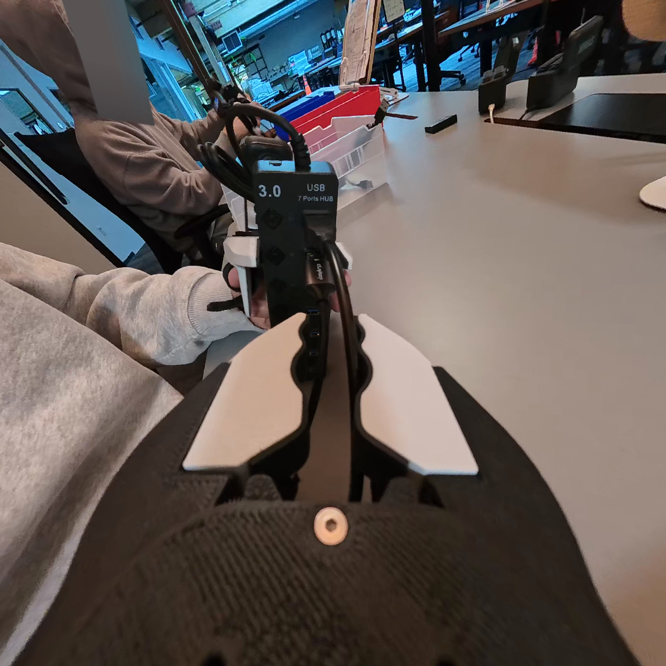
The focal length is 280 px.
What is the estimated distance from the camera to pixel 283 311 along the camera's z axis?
8.12 inches

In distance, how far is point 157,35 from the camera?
4752 millimetres

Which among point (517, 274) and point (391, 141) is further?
point (391, 141)

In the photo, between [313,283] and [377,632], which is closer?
[377,632]

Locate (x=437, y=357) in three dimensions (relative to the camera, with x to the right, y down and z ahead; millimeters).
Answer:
(87, 21, 232)

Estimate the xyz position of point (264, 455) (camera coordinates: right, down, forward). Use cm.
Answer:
(-1.6, 2.9, 6.6)

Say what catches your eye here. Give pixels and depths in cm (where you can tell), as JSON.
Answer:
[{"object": "grey sleeve", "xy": [90, 360], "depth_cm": 27.0}, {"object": "grey table", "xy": [504, 288], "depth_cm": 25.5}, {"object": "clear bin", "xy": [353, 158]}, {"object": "red bin", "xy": [339, 108], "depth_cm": 78.1}]

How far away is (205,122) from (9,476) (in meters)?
1.379

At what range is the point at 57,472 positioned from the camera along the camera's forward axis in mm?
205

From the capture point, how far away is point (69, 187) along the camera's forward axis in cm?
328.9

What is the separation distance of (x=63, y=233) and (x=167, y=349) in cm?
407.2

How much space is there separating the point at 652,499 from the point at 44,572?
0.363 meters

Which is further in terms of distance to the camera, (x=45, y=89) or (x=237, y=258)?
(x=45, y=89)

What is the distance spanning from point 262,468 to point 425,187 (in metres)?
0.499

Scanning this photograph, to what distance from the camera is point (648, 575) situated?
0.121 metres

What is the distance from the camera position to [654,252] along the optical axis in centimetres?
22.5

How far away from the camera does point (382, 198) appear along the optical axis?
0.482 m

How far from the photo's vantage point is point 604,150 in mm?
342
